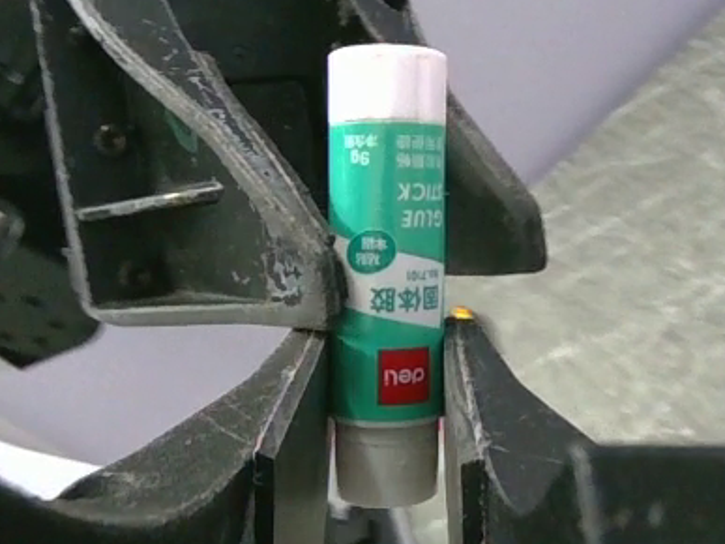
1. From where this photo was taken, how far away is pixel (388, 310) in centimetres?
12.9
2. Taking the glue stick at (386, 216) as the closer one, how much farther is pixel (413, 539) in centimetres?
50.0
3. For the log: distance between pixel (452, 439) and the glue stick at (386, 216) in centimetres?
3.6
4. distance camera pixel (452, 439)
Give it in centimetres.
11.8
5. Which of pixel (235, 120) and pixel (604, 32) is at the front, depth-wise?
pixel (235, 120)
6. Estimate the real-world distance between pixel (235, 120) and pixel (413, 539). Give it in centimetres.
53.8
